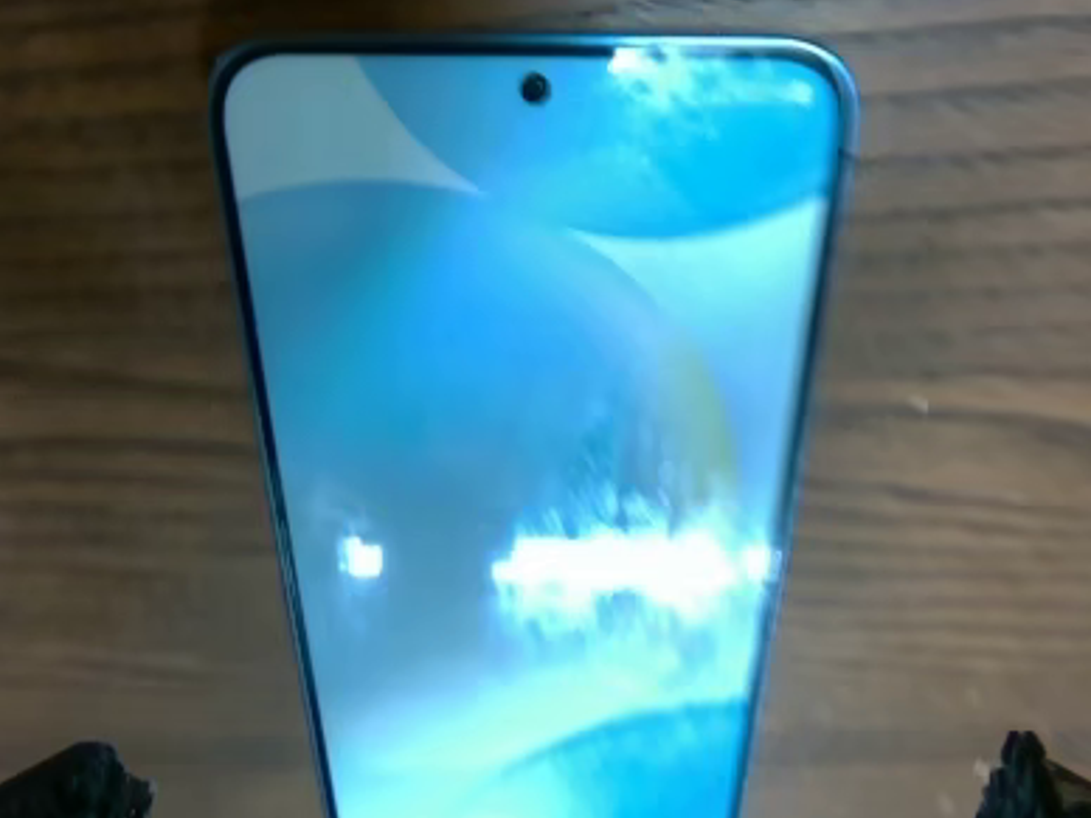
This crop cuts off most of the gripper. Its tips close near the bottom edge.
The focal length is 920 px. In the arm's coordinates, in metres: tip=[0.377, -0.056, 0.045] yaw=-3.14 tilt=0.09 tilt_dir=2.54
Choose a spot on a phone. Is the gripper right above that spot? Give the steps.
Phone: pixel (532, 206)
Spot straight below the gripper: (543, 547)
Offset right in the picture ≈ -0.001 m
Offset up in the picture ≈ 0.050 m
Picture right, in the arm's axes = (cos(yaw), sin(yaw)) = (cos(-3.14), sin(-3.14)) = (-1.000, -0.002)
Picture up, in the arm's axes = (-sin(yaw), cos(yaw)) = (0.002, -1.000)
Move = offset right * picture right + offset up * picture up = -0.001 * (-1.000, -0.002) + 0.050 * (0.002, -1.000) = (0.001, -0.050) m
Goal = tip + move = (0.377, -0.056) + (0.001, -0.050) = (0.378, -0.106) m
Distance to move = sqrt(0.001^2 + (-0.050)^2) = 0.050 m
Lined up (within 0.02 m)? 0.050 >= 0.02, so no
